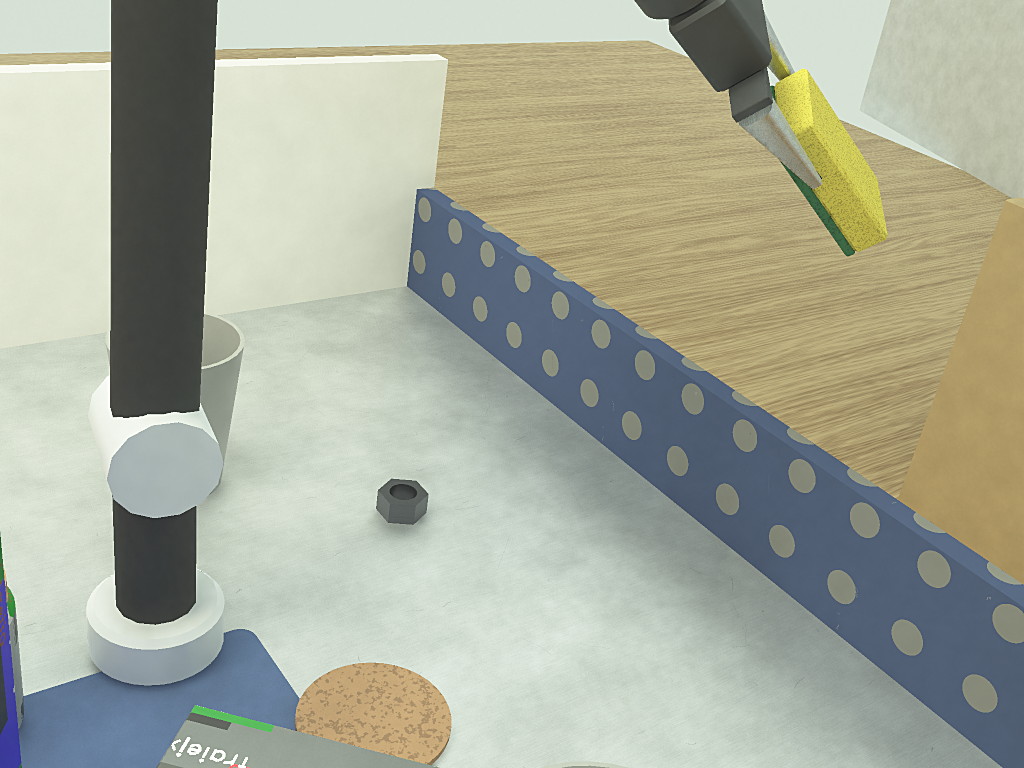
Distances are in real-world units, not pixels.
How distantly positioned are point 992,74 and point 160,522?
492.0cm

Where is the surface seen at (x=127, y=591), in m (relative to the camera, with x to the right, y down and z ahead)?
(-0.217, 0.117, 0.657)

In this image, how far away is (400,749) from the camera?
0.651 meters

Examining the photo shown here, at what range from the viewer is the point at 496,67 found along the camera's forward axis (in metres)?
5.450

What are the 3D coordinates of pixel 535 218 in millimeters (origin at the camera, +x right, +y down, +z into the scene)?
(76, -538, 3795)

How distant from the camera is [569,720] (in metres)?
0.694

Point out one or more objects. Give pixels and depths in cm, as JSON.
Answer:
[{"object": "sponge", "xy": [836, 166], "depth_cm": 70.4}, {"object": "coaster", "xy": [377, 711], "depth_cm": 67.3}]

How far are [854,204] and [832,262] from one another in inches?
126.78

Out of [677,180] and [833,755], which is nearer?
[833,755]

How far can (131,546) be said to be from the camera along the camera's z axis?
0.640 m

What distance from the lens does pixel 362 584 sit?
77.7cm

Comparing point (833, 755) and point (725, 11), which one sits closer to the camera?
point (725, 11)

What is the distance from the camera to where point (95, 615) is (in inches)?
26.23

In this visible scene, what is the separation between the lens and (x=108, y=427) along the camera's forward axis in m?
0.607

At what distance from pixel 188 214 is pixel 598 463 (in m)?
0.476

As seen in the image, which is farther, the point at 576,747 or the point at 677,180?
the point at 677,180

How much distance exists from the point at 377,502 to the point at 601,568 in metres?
0.169

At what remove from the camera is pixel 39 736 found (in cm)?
62.9
